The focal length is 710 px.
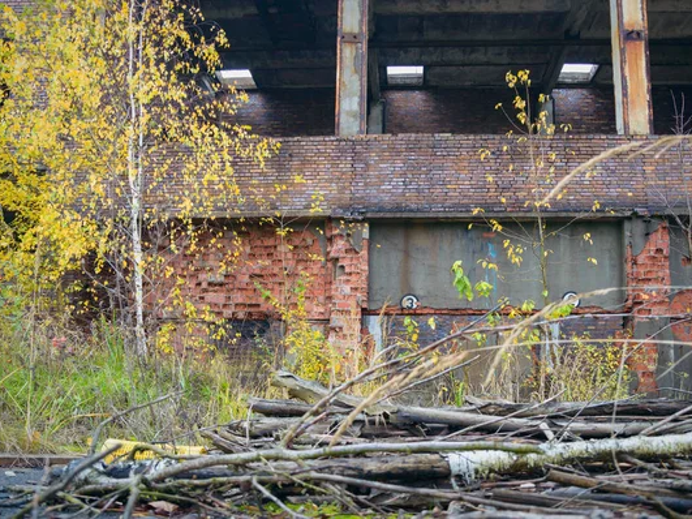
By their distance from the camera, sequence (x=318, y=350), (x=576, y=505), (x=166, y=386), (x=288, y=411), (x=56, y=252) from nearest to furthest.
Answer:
(x=576, y=505), (x=288, y=411), (x=166, y=386), (x=318, y=350), (x=56, y=252)

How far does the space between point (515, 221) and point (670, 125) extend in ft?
28.2

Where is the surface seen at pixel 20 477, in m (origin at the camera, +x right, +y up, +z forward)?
(-2.02, -1.35, 4.43)

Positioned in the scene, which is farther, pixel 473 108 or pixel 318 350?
pixel 473 108

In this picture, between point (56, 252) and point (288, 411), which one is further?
point (56, 252)

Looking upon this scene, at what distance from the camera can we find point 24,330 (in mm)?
7148

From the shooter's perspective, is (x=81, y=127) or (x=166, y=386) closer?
(x=166, y=386)

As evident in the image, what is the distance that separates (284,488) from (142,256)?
25.6 feet

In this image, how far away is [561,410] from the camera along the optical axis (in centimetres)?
330

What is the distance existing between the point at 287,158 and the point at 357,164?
1.13m

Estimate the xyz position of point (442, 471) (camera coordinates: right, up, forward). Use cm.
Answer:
(36, -80, 267)

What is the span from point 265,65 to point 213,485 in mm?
15052

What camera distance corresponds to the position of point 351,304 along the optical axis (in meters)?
10.6

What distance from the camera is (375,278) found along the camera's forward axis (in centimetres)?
1088

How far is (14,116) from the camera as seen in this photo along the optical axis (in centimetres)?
1008

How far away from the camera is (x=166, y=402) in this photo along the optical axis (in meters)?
5.90

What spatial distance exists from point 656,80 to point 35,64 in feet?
46.3

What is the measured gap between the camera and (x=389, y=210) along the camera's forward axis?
10.7m

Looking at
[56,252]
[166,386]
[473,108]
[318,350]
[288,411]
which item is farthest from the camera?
[473,108]

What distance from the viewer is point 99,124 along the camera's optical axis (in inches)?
380

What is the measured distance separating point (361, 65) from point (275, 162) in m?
2.07

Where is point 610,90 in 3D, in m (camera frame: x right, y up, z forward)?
(6.63, 4.23, 17.64)

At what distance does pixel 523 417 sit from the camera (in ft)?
10.5
